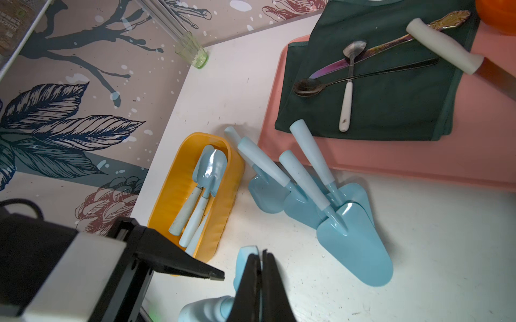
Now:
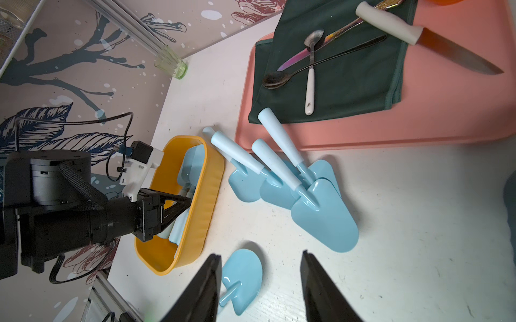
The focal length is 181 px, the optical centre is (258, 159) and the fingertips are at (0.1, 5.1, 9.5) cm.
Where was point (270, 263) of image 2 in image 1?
[288, 279]
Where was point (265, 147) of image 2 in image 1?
[294, 160]
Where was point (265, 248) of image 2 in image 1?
[284, 263]
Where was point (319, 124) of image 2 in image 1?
[354, 143]
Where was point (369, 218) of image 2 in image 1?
[402, 252]
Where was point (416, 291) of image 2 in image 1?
out of view
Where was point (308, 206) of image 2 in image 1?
[335, 228]
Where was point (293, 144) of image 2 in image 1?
[325, 161]
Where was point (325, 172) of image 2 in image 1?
[358, 197]
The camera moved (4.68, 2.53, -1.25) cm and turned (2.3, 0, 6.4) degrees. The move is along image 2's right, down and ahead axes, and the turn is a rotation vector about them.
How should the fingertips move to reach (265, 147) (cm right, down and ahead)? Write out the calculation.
Same point in image 1: (294, 160)
Lens distortion: small
Corrected for the turn = (294, 160) rotated by (-2.3, 0, -6.4) degrees = (294, 163)
Parallax in x = 294 - 265 = 29 px
Pixels from centre = 294 - 258 = 36 px
Depth = (focal length * move right - pixels from centre * move ahead) / parallax = (181 * 4.68 - 36 * (-1.25)) / 29 = (847.08 - (-45)) / 29 = 892.08 / 29 = 30.8 cm
Right of the camera ≈ 1.2 cm
Down from the camera ≈ -1.8 cm
From the fingertips = (right, down, depth) - fingertips = (1.2, -1.8, 30.8) - (0.1, 5.1, 9.5) = (1.1, -6.9, 21.3) cm
Between the fingers? no
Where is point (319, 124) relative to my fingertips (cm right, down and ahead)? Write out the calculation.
Same point in image 1: (354, 143)
Lens distortion: small
Corrected for the turn = (354, 143) rotated by (-2.3, 0, -6.4) degrees = (352, 140)
Parallax in x = 352 - 319 = 33 px
Pixels from centre = 352 - 258 = 94 px
Depth = (focal length * move right - pixels from centre * move ahead) / parallax = (181 * 4.68 - 94 * (-1.25)) / 33 = (847.08 - (-117.5)) / 33 = 964.58 / 33 = 29.2 cm
Right of the camera ≈ 9.7 cm
Down from the camera ≈ -5.3 cm
From the fingertips = (right, down, depth) - fingertips = (9.7, -5.3, 29.2) - (0.1, 5.1, 9.5) = (9.6, -10.4, 19.7) cm
Between the fingers? no
